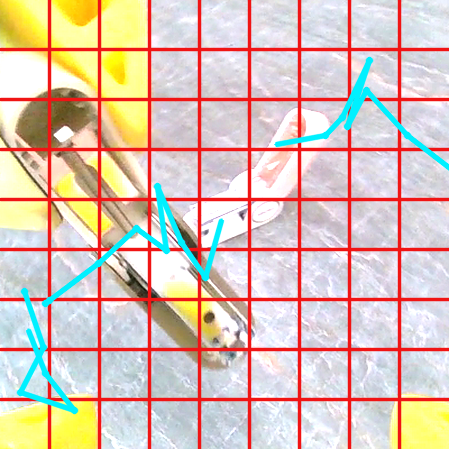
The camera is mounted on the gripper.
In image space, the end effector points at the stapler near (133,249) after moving up.
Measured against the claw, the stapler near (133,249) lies left.
